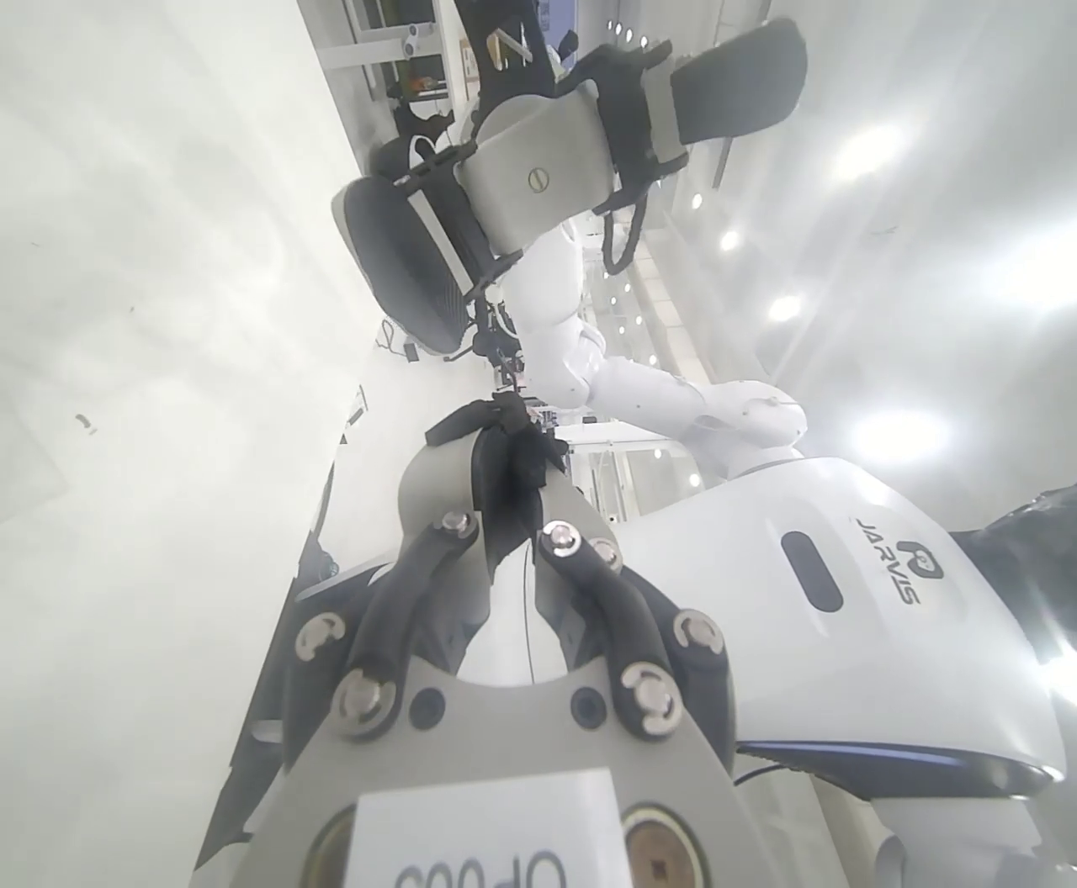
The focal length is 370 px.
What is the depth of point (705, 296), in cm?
543.7
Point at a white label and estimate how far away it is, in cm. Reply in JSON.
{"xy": [551, 831], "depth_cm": 4.6}
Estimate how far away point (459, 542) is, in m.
0.087
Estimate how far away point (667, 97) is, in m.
0.128
